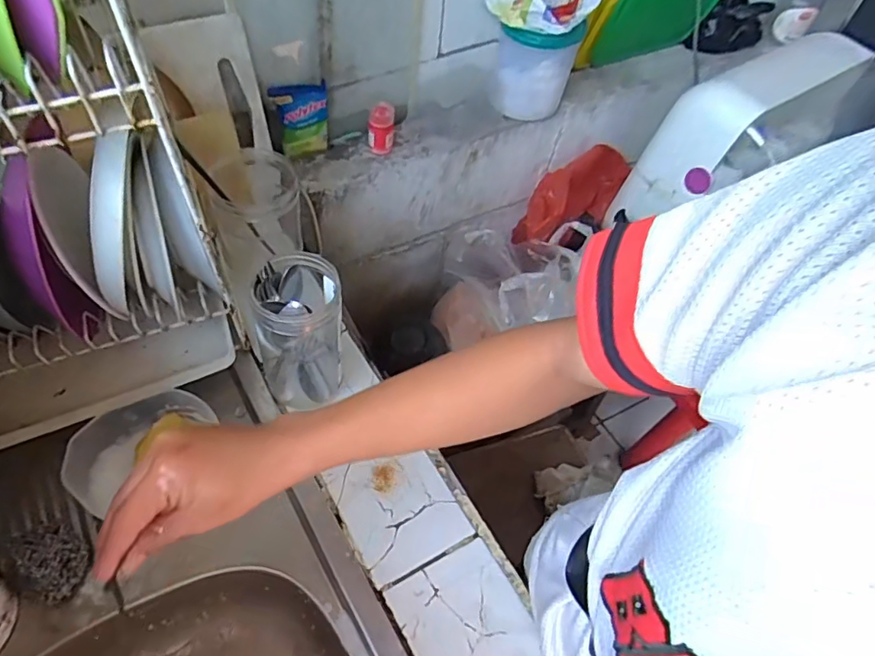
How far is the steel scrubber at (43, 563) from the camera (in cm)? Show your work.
Endpoints: (5, 563), (91, 563)
True size ≈ 8.4 cm
Apparent size = 91 − 5 = 86 px
Focal length ≈ 530 px
Distance = focal length × true size ÷ apparent size = 530 × 8.4 ÷ 86 = 51.8 cm
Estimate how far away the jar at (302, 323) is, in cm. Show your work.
Endpoints: (295, 254), (303, 410)
True size ≈ 16.8 cm
Apparent size = √((303 − 295)² + (410 − 254)²) = 156 px
Distance = focal length × true size ÷ apparent size = 530 × 16.8 ÷ 156 = 57.1 cm
